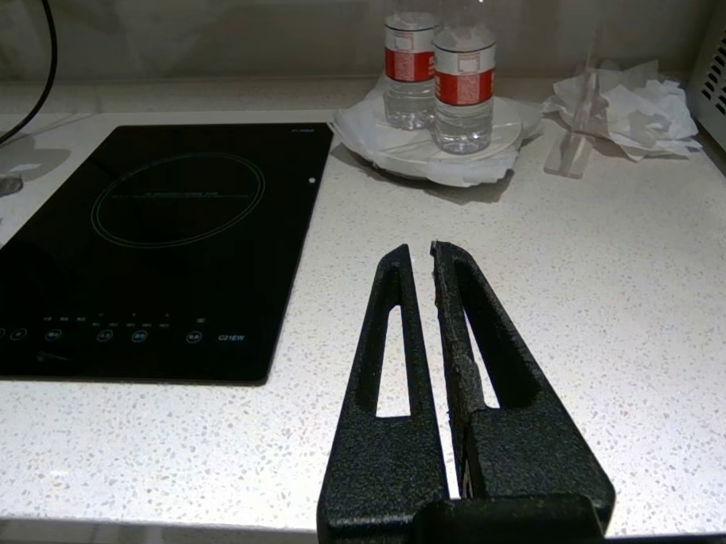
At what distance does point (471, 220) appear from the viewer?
51.2 cm

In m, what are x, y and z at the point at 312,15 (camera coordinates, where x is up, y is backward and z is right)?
(0.328, -0.661, -0.064)

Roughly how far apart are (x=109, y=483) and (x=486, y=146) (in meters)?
0.46

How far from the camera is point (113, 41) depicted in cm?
70.7

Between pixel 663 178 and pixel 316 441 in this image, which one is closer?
pixel 316 441

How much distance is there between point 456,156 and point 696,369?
312 mm

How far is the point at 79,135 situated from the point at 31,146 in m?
0.06

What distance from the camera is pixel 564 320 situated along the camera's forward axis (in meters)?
0.41

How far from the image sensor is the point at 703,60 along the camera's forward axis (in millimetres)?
578

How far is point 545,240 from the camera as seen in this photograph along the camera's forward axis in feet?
1.57

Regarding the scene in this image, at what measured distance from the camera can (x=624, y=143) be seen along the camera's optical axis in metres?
0.57

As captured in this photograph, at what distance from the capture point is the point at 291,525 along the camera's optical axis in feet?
1.00

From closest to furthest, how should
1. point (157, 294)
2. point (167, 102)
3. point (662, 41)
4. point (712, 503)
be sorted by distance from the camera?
point (712, 503), point (157, 294), point (662, 41), point (167, 102)

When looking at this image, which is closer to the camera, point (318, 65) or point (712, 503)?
point (712, 503)

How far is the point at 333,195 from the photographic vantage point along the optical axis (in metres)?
0.56

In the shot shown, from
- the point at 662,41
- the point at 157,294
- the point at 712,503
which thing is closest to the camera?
the point at 712,503

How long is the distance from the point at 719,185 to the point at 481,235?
0.28m

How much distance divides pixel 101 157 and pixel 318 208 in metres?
0.31

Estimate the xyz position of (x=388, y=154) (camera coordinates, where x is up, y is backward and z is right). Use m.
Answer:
(0.128, -0.560, 0.028)

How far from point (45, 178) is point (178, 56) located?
23.6cm

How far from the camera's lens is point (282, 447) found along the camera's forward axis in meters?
0.34

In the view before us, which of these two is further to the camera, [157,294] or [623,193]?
[623,193]

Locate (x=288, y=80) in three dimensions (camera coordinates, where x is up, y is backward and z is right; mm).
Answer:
(265, -719, -102)
